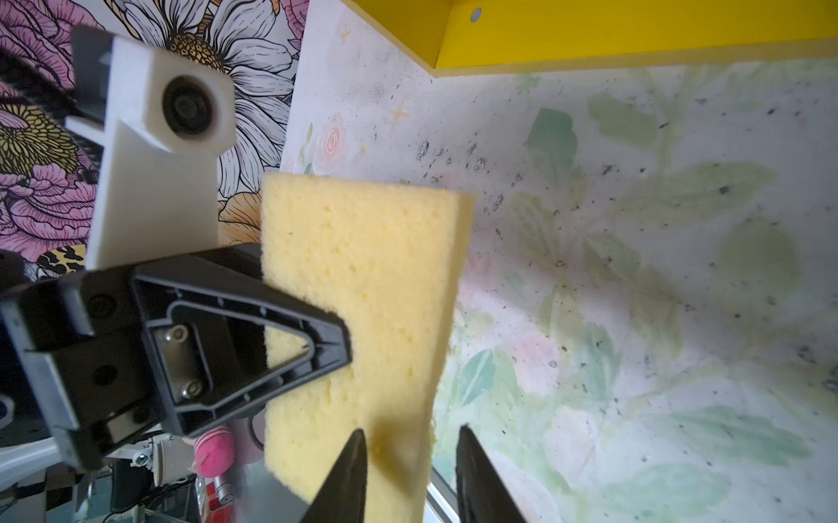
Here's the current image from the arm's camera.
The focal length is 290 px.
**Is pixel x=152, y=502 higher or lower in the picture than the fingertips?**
In the picture, pixel x=152, y=502 appears lower than the fingertips.

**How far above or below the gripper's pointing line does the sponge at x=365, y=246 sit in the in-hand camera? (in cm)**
Go 5.6 centimeters up.

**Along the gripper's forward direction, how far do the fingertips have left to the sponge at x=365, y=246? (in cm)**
Roughly 2.1 centimeters ahead of the tips.

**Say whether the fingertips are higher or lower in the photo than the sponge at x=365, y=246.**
In the photo, the fingertips appear lower than the sponge at x=365, y=246.

